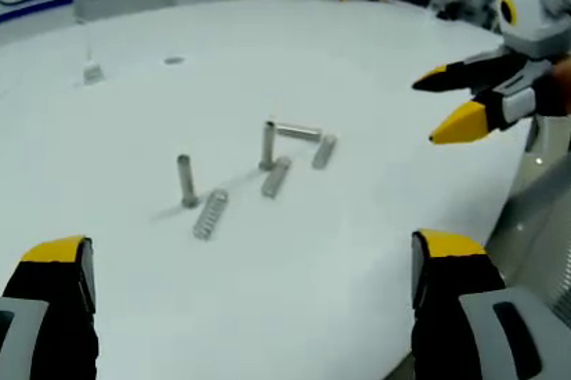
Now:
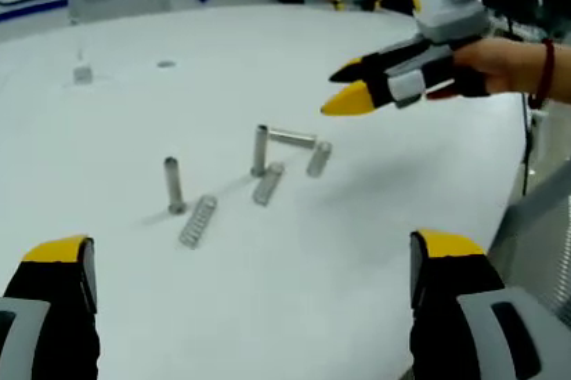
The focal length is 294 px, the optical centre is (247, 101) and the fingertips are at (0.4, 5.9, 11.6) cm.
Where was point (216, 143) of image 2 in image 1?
[225, 138]
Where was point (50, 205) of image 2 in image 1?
[63, 204]
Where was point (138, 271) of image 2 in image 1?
[153, 264]
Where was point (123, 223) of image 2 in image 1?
[135, 218]
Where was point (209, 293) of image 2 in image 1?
[221, 283]
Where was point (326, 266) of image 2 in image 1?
[332, 256]
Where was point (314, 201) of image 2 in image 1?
[321, 193]
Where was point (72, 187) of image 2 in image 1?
[85, 185]
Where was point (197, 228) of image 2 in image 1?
[210, 221]
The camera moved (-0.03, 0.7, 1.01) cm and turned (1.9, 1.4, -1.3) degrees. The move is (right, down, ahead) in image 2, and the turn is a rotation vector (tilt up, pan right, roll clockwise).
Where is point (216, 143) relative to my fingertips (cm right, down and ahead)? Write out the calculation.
Match in image 1: (225, 138)
Lens distortion: small
Without the rotation = (225, 138) rotated by (-1.9, -1.4, 1.3) degrees = (217, 147)
Disparity in y = 147 - 143 = 4 px, too small to triangulate
Depth ~ 35.6 cm
Right of the camera = (x - centre x) * depth / focal length = (216 - 247) * 35.6 / 294 = -3.8 cm
Down from the camera = (y - centre y) * depth / focal length = (143 - 101) * 35.6 / 294 = 5.1 cm
Offset = (right, down, depth) - fingertips = (-3.8, 5.1, 35.6) - (0.4, 5.9, 11.6) = (-4.2, -0.8, 24.0) cm
If I closed now, would that point be between the fingertips? no
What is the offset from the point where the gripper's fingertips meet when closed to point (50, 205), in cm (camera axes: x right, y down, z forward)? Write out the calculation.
Match in image 1: (63, 204)
Lens distortion: too large to triangulate
Depth ~ 23.5 cm
Right of the camera ~ -19.9 cm
Down from the camera ~ 10.6 cm
Offset = (right, down, depth) - fingertips = (-19.9, 10.6, 23.5) - (0.4, 5.9, 11.6) = (-20.3, 4.7, 11.9) cm
If I closed now, would that point be between the fingertips? no
